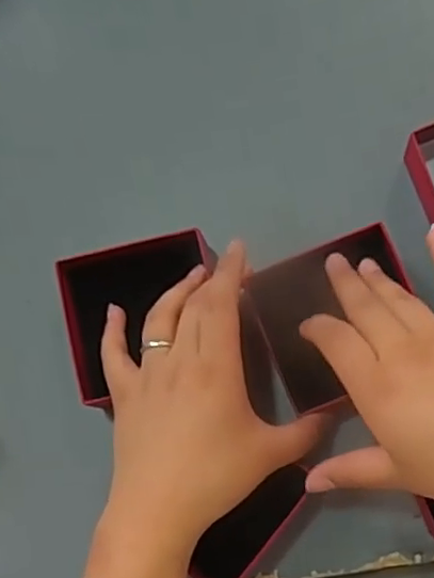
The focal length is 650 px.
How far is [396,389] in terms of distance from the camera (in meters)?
0.29

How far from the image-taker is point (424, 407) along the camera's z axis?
0.28 meters

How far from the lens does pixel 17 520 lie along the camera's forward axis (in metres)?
0.43

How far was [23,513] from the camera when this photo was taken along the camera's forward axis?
43.0 centimetres

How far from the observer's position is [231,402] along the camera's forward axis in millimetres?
325

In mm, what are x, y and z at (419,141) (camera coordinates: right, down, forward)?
(117, -81, 385)

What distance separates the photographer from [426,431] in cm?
27.2

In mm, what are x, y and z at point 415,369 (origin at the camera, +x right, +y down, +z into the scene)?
(90, 38, 288)

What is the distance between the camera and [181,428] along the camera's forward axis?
12.56 inches

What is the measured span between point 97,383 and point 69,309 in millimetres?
47

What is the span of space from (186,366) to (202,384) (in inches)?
0.66

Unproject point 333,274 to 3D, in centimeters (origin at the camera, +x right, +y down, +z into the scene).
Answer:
(6.4, -0.5, 35.9)

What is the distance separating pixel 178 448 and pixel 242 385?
0.05 m

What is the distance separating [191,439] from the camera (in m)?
0.31

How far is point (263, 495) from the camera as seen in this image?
39.2 cm
